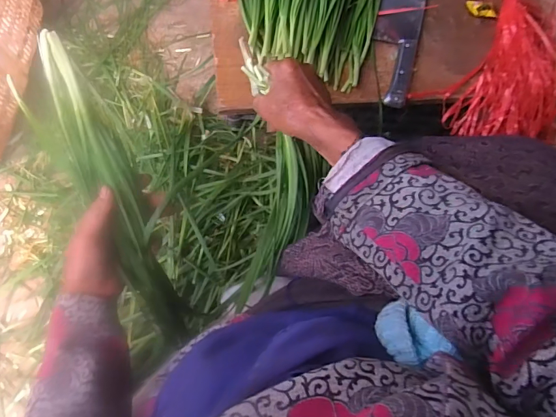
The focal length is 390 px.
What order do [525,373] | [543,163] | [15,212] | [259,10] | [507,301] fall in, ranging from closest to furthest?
[525,373] → [507,301] → [543,163] → [259,10] → [15,212]

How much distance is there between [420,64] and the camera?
64.0cm

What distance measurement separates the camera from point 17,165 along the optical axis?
82.1 cm

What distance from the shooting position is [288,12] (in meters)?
0.566

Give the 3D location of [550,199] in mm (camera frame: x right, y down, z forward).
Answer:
(253, -9, 404)

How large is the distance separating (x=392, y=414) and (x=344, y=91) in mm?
489

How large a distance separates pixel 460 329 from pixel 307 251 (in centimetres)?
17.3

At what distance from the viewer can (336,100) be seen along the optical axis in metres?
0.615

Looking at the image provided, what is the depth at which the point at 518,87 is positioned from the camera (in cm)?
64.2

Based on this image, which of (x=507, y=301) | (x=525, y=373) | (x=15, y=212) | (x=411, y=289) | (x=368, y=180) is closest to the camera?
(x=525, y=373)

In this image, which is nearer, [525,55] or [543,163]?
[543,163]

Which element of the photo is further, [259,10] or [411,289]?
[259,10]

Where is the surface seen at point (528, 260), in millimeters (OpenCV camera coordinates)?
(173, 37, 299)

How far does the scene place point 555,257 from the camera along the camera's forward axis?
11.84 inches

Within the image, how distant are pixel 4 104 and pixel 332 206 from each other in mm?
793

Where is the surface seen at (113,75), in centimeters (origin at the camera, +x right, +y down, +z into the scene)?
(-37.1, -29.7, 84.2)

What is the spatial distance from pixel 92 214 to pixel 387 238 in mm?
284

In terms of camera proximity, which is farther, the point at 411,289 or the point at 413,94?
the point at 413,94

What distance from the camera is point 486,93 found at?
0.644 meters

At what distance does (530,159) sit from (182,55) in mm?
747

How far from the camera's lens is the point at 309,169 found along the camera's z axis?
20.11 inches

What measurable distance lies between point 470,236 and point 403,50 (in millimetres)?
401

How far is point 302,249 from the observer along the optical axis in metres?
0.446
